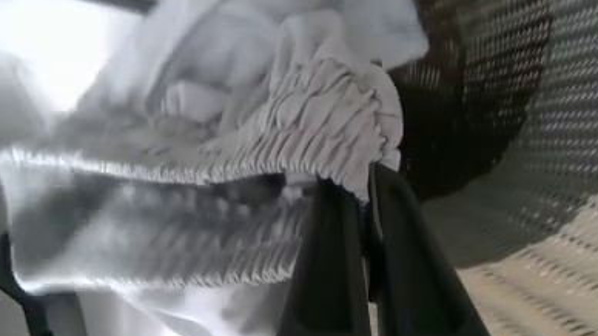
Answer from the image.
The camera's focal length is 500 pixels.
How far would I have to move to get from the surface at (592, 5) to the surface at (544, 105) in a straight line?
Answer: 11.1 centimeters.
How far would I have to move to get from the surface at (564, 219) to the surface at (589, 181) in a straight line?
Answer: 5.0 centimeters.
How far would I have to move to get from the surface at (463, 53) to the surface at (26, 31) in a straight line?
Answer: 52.9 centimeters.
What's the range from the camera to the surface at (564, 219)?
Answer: 39.5 centimeters.
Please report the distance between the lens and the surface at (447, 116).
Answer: 66.6 centimeters.
